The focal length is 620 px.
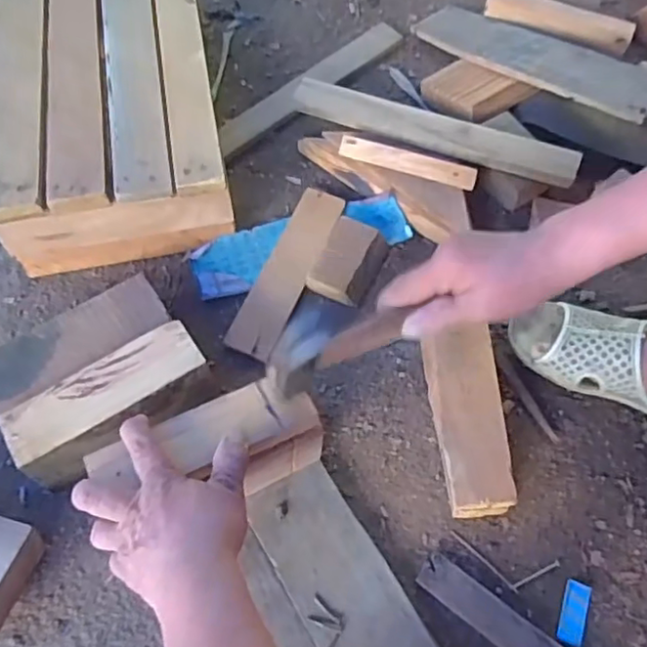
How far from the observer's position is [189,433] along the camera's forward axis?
448 millimetres

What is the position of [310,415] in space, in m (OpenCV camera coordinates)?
(-0.010, 0.069, 0.459)

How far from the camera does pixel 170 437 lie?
1.472ft

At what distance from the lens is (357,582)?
1.600 feet

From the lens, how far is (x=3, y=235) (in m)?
0.585

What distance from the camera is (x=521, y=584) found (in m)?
0.496

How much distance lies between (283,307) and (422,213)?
0.593ft

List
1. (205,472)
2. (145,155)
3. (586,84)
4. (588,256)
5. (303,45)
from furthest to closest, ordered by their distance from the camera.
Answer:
(303,45) > (586,84) > (145,155) > (205,472) > (588,256)

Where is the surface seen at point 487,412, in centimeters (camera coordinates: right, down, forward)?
(14.1, 7.7, 52.7)

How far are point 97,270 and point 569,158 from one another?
0.506 m

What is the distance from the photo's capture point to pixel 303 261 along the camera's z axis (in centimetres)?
63.4

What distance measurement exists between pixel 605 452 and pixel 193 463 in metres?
0.371

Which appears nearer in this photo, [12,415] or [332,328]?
[12,415]

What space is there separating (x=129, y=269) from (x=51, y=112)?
16.7 cm

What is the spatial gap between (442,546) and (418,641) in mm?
79

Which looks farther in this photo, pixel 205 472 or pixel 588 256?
pixel 205 472

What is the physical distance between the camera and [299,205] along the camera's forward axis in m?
0.668

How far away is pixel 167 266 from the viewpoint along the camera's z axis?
65.2cm

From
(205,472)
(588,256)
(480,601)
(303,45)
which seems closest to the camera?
(588,256)

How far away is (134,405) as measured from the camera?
49.8 cm

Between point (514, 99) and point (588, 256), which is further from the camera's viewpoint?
point (514, 99)

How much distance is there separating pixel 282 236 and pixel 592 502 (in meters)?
0.388

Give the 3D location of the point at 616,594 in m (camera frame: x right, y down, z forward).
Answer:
(0.240, 0.222, 0.496)
